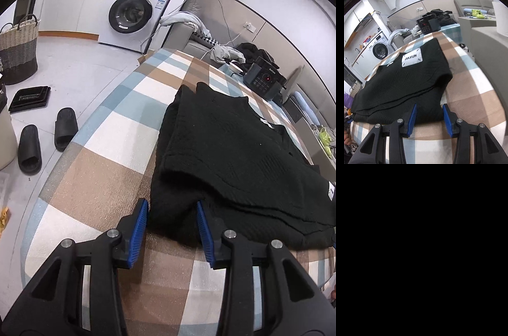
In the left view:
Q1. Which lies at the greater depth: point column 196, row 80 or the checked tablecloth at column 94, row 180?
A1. point column 196, row 80

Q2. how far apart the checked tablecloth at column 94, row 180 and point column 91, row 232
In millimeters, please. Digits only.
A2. 50

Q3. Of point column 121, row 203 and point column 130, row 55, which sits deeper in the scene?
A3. point column 130, row 55

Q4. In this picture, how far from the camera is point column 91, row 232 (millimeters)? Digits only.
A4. 117

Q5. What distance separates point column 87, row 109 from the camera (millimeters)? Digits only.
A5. 881

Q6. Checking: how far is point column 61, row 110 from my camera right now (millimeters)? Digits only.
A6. 751

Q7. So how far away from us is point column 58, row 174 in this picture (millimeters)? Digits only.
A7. 130

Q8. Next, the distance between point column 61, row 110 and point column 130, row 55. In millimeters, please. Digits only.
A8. 1312

